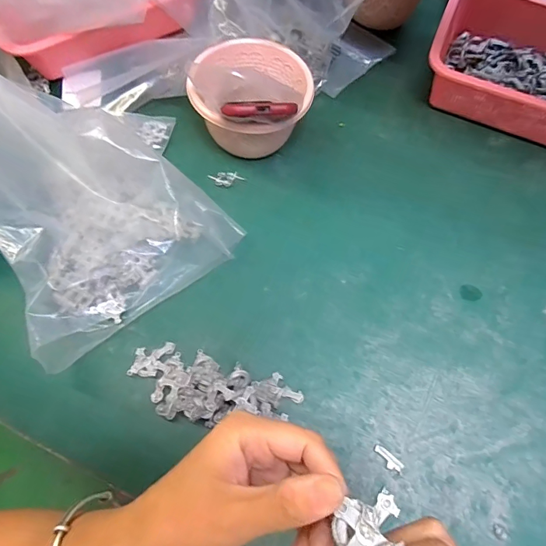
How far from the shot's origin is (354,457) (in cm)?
37.6

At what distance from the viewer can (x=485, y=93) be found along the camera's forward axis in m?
0.562

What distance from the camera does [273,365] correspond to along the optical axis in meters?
0.409

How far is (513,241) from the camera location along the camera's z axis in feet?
1.630

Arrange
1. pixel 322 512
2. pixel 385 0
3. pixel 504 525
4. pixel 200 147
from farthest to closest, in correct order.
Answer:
pixel 385 0
pixel 200 147
pixel 504 525
pixel 322 512

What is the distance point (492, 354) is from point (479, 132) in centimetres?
34.2

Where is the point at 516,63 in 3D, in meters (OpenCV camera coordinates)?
(0.382, -0.329, 0.609)

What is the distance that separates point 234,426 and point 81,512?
12.2cm

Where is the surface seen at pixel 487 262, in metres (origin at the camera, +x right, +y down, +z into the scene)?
(0.267, -0.012, 0.481)

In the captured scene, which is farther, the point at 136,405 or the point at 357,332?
the point at 357,332

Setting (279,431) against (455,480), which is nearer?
(279,431)

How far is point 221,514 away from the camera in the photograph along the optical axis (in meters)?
0.167

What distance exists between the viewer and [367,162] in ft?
1.750

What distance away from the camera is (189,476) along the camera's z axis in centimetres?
18.6

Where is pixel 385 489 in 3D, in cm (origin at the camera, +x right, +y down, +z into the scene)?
(10.8, 20.8, 36.9)

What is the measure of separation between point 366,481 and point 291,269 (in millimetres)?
234

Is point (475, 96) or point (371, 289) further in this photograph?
point (475, 96)

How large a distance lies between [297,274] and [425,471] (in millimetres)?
240

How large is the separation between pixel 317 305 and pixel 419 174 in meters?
0.240

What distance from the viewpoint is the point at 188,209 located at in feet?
1.495

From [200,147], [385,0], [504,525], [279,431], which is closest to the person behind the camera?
[279,431]

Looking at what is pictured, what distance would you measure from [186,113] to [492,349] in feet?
1.645

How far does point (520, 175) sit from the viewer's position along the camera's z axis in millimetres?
540
